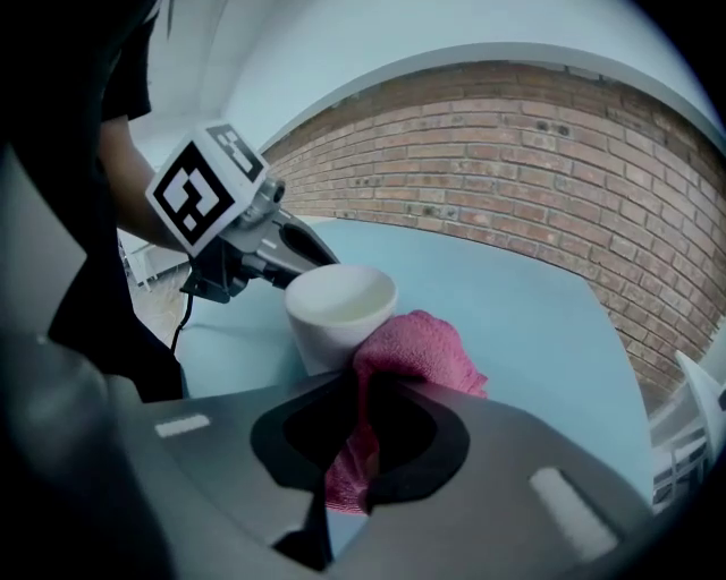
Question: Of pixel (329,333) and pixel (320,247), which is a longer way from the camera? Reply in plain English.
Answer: Between pixel (329,333) and pixel (320,247), the more distant from the lens is pixel (320,247).

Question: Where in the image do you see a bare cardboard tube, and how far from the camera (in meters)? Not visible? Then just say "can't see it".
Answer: can't see it

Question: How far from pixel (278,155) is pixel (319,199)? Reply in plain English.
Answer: Measured point to point, pixel (319,199) and pixel (278,155) are 0.704 m apart.

